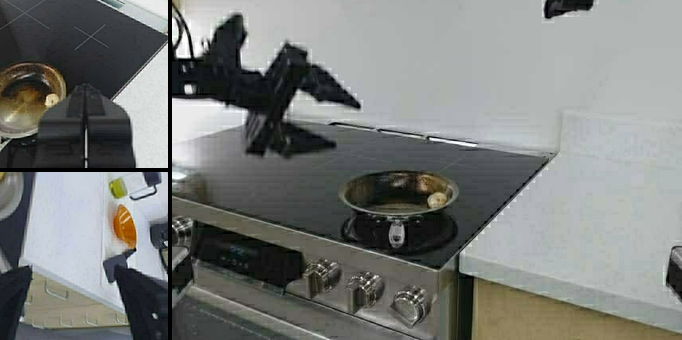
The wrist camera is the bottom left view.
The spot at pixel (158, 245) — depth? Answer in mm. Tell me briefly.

It's about 1358 mm away.

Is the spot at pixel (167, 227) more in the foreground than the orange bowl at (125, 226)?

no

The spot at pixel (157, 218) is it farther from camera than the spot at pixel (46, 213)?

yes

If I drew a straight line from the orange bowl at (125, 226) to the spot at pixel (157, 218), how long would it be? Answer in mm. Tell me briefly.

approx 470 mm

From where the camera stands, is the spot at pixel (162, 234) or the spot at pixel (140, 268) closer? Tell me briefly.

That's the spot at pixel (140, 268).

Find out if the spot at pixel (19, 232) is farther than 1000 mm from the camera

no

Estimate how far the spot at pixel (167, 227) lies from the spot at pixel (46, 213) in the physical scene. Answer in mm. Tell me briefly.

About 931 mm.

